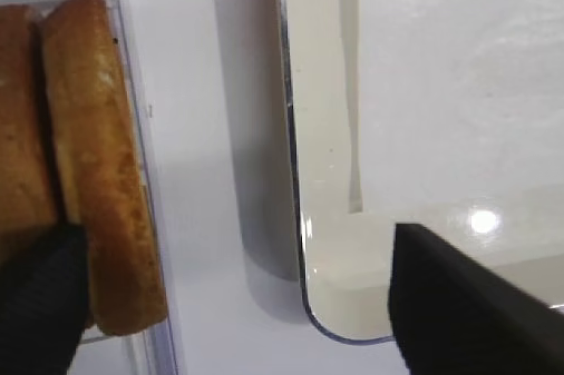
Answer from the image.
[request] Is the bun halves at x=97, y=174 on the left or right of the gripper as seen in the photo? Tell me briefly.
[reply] Measured against the claw, the bun halves at x=97, y=174 lies left.
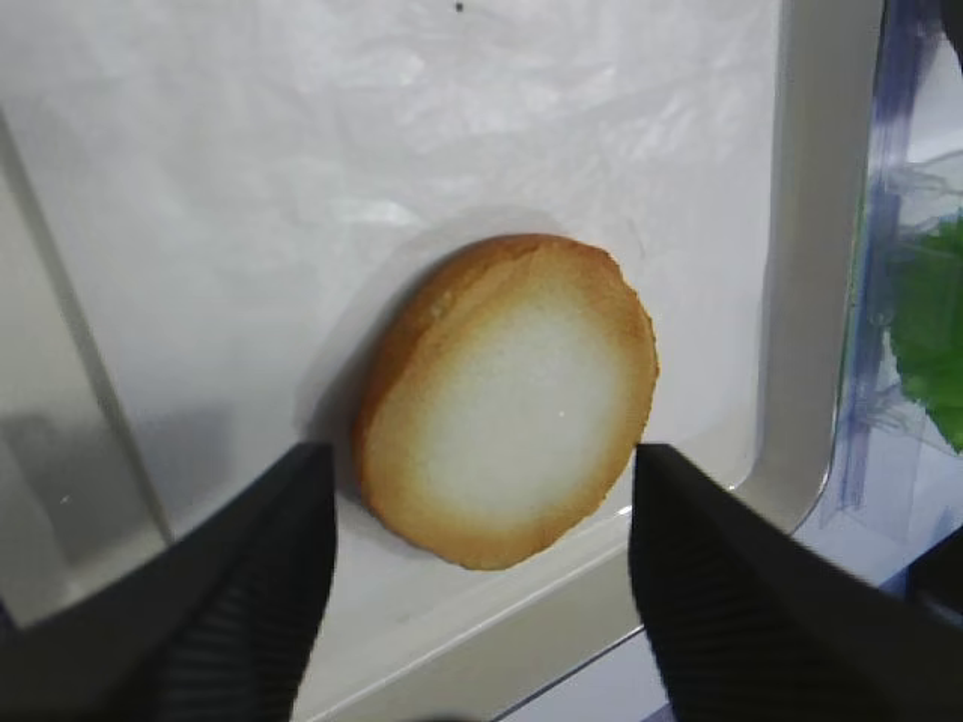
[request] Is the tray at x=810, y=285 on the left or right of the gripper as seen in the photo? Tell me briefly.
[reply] Measured against the claw, the tray at x=810, y=285 lies right.
